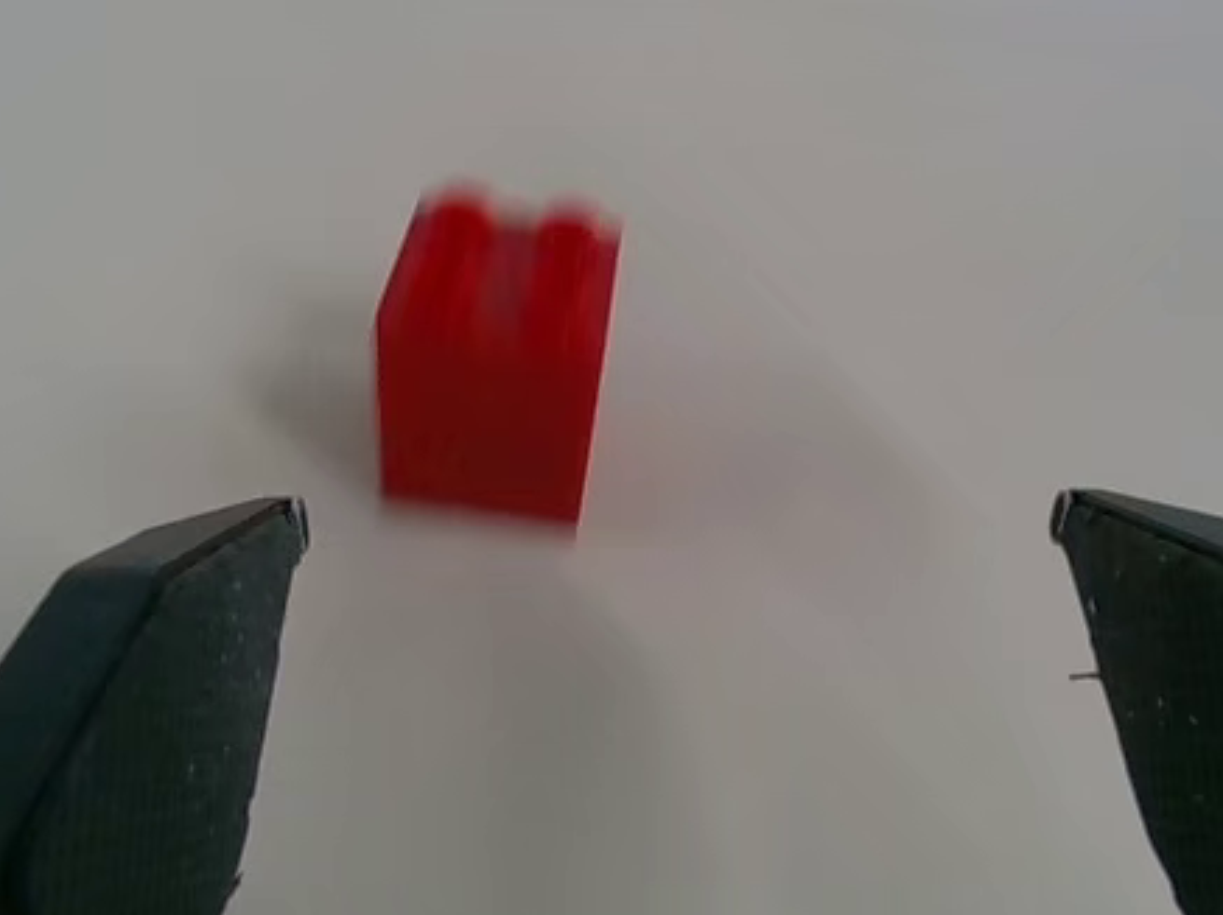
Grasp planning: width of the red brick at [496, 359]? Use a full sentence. To fit around the red brick at [496, 359], the fingers should spread 1.2 in.
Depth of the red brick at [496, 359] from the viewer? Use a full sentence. The distance from the camera to the red brick at [496, 359] is 5.8 in.
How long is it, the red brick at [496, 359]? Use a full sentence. Along its longest axis, the red brick at [496, 359] measures 1.8 in.
